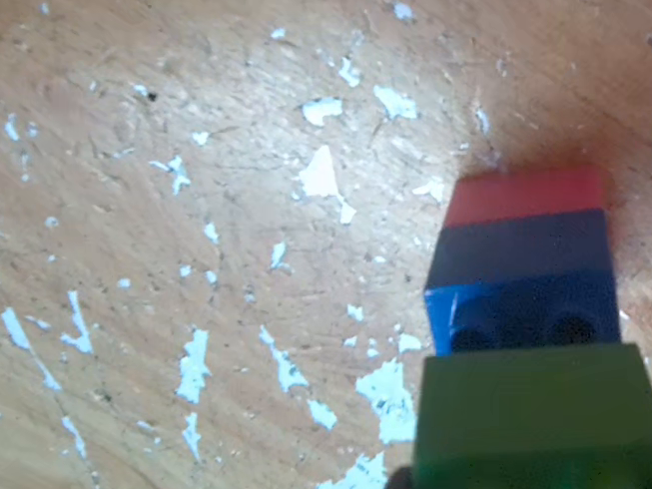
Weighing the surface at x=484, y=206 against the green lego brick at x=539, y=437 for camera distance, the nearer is the green lego brick at x=539, y=437.
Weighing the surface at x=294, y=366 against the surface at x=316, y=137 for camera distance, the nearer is the surface at x=316, y=137.
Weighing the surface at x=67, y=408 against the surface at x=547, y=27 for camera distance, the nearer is the surface at x=547, y=27.
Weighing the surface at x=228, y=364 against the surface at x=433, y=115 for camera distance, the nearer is the surface at x=433, y=115.
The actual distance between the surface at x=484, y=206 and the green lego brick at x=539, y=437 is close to 5.7 centimeters.
